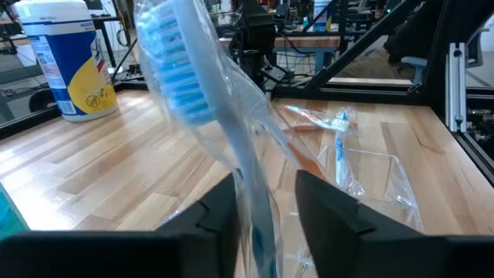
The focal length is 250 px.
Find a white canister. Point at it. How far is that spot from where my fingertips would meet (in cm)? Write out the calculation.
Where the fingertips would meet: pixel (271, 184), depth: about 11.0 cm
White canister: pixel (66, 57), depth: about 44.6 cm
Forward = object depth - fingertip depth = 44.6 - 11.0 = 33.6 cm
Right of the fingertips: about -33.9 cm
Down from the fingertips: about -17.0 cm
Distance = sqrt(forward^2 + right^2 + down^2) = sqrt(33.6^2 + (-33.9)^2 + (-17.0)^2) = 50.7 cm
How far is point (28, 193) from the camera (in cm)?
30.9
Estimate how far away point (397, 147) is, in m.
0.36
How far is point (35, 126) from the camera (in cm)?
50.0
